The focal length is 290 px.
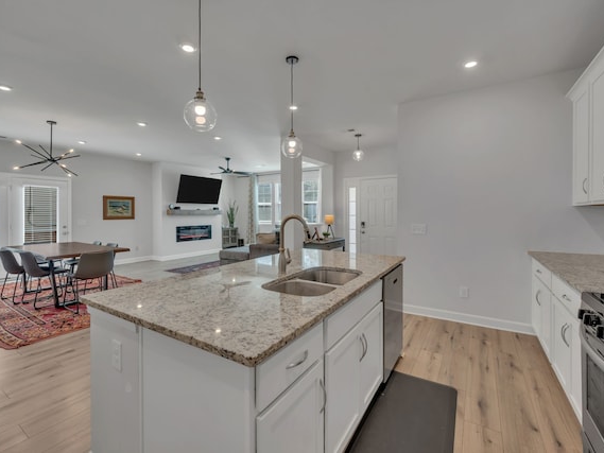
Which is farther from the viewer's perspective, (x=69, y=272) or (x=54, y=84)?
(x=69, y=272)

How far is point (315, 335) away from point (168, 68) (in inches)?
113

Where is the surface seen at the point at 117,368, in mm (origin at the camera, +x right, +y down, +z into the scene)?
(-814, 625, 1269)

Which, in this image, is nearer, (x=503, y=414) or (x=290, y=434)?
(x=290, y=434)

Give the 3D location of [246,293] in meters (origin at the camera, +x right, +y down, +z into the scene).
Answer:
(-0.28, 0.34, 1.48)

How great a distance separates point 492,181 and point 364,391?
2.70 meters

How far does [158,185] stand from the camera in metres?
7.88

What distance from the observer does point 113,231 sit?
7216mm

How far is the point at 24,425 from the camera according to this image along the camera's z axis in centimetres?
178

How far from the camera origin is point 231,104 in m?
3.77

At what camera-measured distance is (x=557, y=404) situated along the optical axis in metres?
2.02

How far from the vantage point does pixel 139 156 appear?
713 centimetres

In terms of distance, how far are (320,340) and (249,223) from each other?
8.74 metres

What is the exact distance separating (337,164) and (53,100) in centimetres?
507

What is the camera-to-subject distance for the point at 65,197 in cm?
632

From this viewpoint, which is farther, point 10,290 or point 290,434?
point 10,290

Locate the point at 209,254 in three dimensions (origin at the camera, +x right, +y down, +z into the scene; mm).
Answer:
(-2904, 859, 9117)

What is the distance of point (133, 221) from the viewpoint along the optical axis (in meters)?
7.65

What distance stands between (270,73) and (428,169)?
6.96ft

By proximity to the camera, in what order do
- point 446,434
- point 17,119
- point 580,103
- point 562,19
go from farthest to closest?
1. point 17,119
2. point 580,103
3. point 562,19
4. point 446,434

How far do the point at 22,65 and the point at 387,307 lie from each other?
12.8ft

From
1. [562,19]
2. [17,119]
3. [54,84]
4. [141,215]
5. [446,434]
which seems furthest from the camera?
[141,215]

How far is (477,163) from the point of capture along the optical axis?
3320 mm
